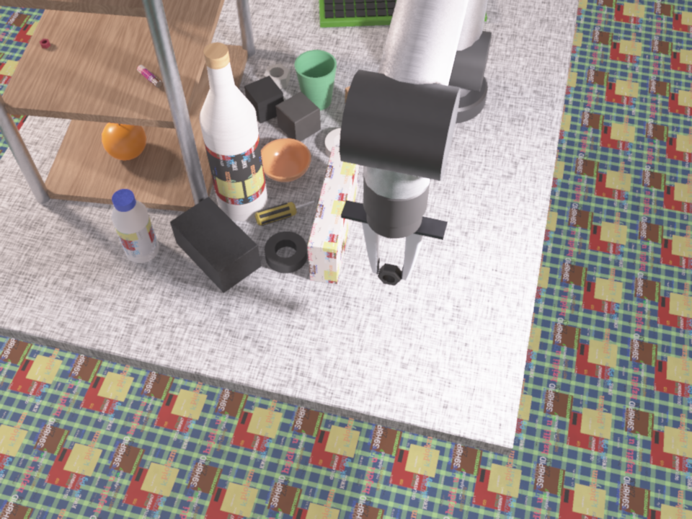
Is the box near (216, 244) at less than 20 inches from the camera?
Options: Yes | No
=> No
Is the bowl near (285, 159) at less than 100 inches from the camera?
Options: No | Yes
=> Yes
Is the surface at (464, 136) at less than 100 inches from the camera?
Options: Yes | No
=> Yes
Is the surface at (572, 112) at less than 200 inches from the camera?
Options: Yes | No
=> Yes
Is the screwdriver near (278, 213) at less than 90 inches from the camera?
Options: No | Yes
=> Yes
